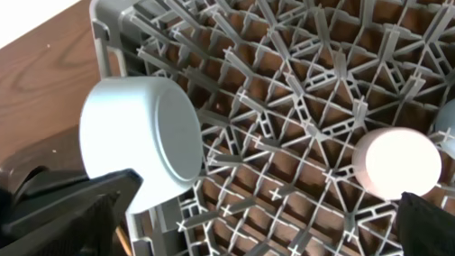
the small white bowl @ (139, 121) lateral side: left
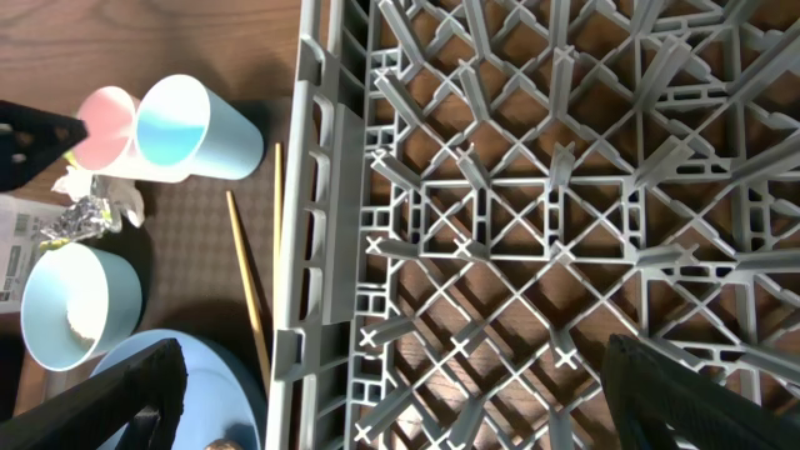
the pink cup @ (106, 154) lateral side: left
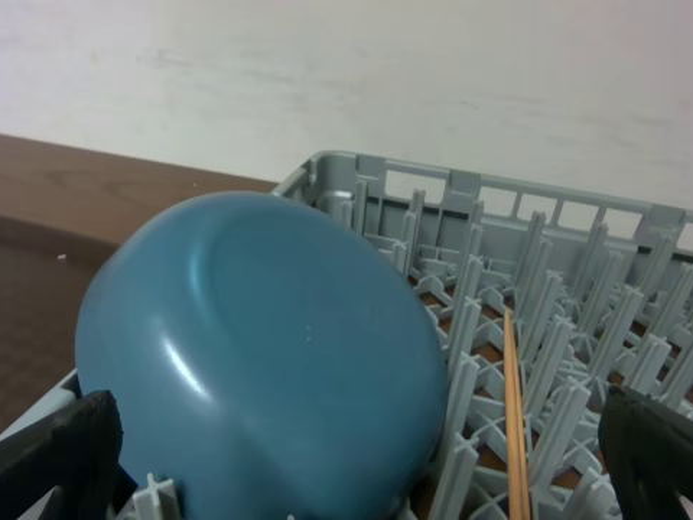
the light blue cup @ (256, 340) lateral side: left
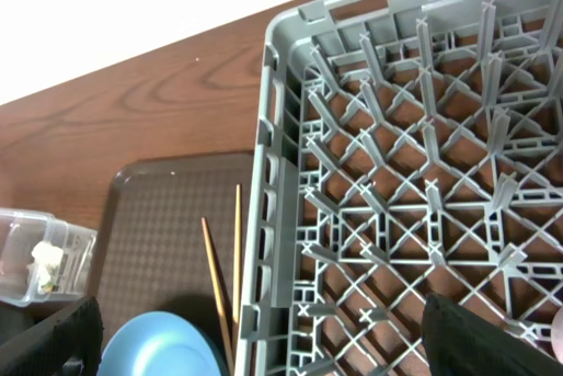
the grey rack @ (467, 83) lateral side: right
